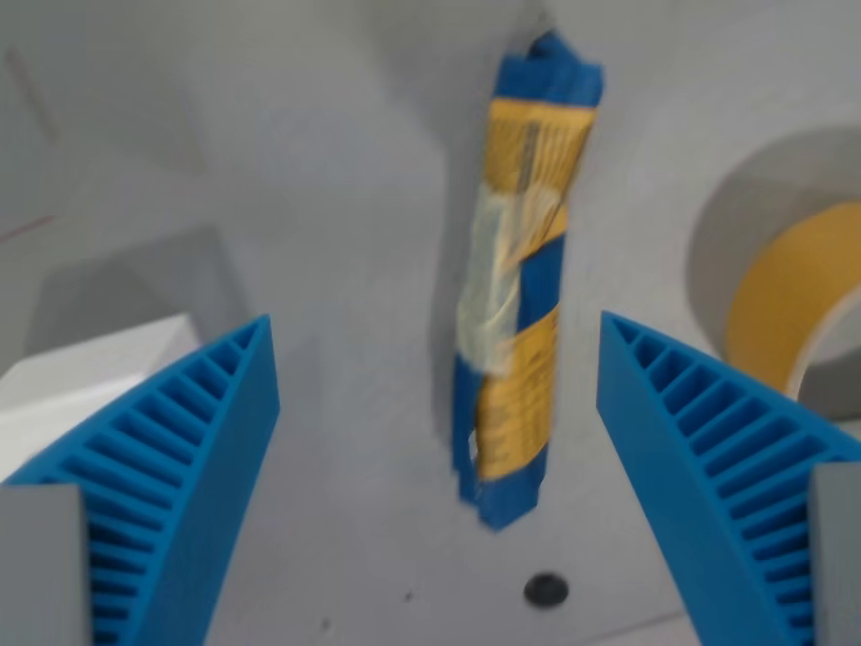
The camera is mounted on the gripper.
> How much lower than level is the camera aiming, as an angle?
Roughly 68 degrees.
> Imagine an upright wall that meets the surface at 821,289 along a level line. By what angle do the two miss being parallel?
Roughly 0 degrees.
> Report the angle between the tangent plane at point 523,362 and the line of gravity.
Roughly 47 degrees.
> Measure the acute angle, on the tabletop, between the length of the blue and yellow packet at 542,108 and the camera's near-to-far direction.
Roughly 4 degrees.
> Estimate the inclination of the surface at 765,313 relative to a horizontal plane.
Roughly 90 degrees.
